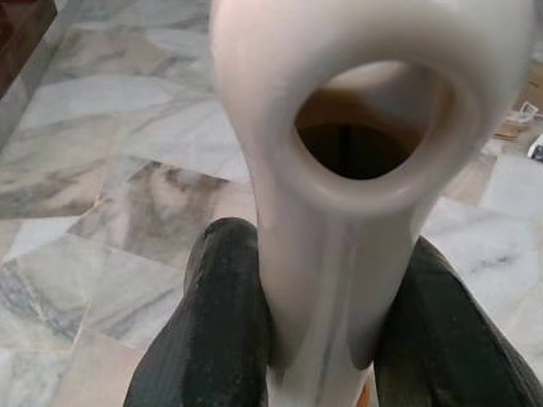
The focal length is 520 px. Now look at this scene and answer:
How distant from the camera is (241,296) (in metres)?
0.07

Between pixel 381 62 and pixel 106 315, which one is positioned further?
pixel 106 315

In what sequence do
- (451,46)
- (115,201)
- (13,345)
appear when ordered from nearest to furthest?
(451,46) → (13,345) → (115,201)

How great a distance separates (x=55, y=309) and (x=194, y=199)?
0.40 meters

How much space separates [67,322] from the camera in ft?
3.19

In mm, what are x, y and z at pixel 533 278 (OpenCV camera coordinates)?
(535, 154, 1039)

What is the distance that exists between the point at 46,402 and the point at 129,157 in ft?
2.23

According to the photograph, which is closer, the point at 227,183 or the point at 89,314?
the point at 89,314

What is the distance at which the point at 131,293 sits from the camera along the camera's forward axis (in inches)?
40.24

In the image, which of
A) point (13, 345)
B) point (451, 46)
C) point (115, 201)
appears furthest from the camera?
point (115, 201)

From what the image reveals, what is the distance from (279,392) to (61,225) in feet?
3.86

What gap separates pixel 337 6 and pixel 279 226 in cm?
2.6

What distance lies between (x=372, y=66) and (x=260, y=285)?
0.04m

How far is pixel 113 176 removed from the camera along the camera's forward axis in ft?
4.28

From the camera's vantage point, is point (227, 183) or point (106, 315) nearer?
point (106, 315)

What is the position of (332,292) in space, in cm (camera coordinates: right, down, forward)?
(0.8, 1.2, 6.8)

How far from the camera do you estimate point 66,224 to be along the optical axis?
3.855 ft

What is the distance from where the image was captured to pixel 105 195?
4.097 ft

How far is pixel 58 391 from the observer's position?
874 millimetres

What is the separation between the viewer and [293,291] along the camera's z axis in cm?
7.0

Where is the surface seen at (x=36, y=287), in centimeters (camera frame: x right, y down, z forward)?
(-47.3, 17.0, 103.9)

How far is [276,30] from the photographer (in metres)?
0.06

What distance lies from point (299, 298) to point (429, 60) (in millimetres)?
35
